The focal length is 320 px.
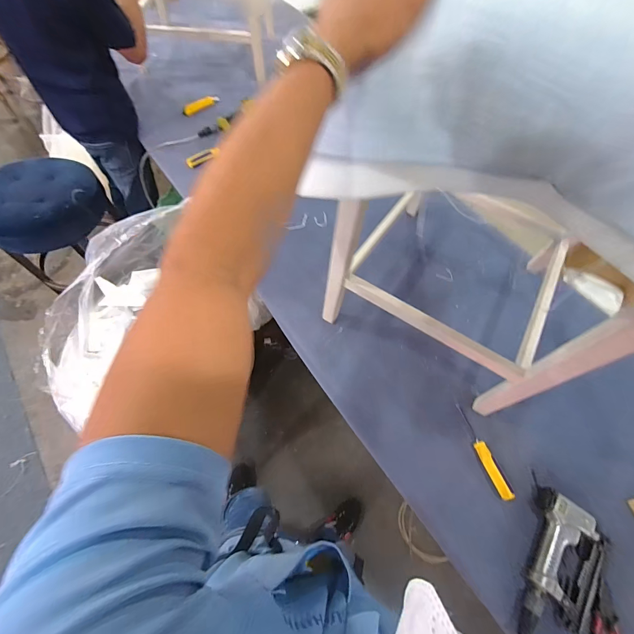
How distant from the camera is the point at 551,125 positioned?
27.9 centimetres

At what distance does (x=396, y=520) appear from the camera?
4.230ft

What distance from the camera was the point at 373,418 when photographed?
0.770 m

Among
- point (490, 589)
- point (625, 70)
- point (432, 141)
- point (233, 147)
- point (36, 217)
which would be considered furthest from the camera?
point (36, 217)

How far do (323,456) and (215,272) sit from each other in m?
1.367

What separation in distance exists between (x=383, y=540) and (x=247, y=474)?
61.4cm

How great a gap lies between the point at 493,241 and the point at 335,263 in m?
0.636

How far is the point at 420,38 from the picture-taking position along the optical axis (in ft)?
0.922

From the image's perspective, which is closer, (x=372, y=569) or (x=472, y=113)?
(x=472, y=113)

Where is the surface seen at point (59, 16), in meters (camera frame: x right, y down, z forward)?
(-0.676, -0.788, 0.832)

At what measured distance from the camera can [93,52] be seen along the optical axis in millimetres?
938

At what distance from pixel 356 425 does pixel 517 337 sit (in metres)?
0.453

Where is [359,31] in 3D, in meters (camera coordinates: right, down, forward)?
(0.037, -0.246, 0.273)

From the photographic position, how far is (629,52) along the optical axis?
24.3 centimetres

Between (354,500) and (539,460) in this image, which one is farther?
(354,500)

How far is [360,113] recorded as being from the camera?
12.71 inches

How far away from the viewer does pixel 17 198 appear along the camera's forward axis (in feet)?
4.102

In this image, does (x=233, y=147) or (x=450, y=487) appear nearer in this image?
(x=233, y=147)

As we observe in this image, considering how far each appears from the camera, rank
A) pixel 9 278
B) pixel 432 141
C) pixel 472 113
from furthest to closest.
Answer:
pixel 9 278 → pixel 432 141 → pixel 472 113

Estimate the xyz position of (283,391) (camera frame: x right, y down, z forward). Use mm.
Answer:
(-155, 343, 1464)

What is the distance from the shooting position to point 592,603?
584 millimetres

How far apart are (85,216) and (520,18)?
1635 millimetres

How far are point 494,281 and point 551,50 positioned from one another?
74.6 centimetres
